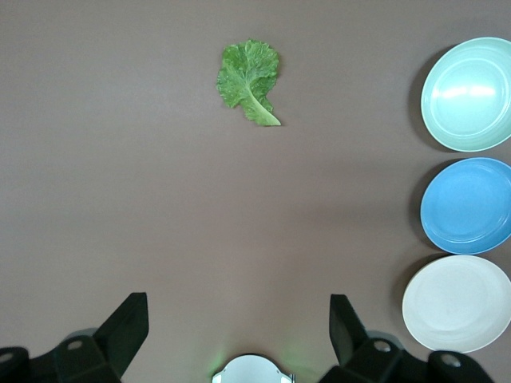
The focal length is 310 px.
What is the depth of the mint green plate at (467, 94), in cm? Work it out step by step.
Real size ~ 19.5 cm
Edges: (465, 41), (465, 152)
Size in the image = 152 - 41 = 111 px
Depth = focal length * real size / size in the image = 310 * 19.5 / 111 = 54.5 cm
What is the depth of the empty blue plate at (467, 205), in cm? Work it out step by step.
Real size ~ 19.7 cm
Edges: (465, 159), (465, 254)
Size in the image = 254 - 159 = 95 px
Depth = focal length * real size / size in the image = 310 * 19.7 / 95 = 64.3 cm
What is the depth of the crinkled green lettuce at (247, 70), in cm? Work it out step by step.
Real size ~ 14.2 cm
Edges: (247, 41), (249, 119)
Size in the image = sqrt((249 - 247)**2 + (119 - 41)**2) = 78 px
Depth = focal length * real size / size in the image = 310 * 14.2 / 78 = 56.4 cm
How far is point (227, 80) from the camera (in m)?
0.59
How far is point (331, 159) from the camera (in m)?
0.62
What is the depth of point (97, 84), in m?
0.61
